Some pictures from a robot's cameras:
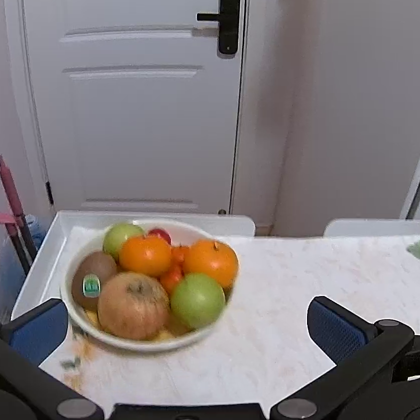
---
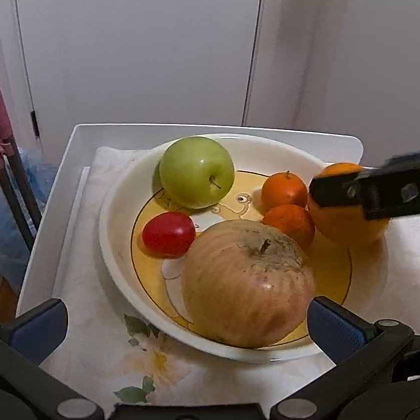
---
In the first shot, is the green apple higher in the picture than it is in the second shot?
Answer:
no
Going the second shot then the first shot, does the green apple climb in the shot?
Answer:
no
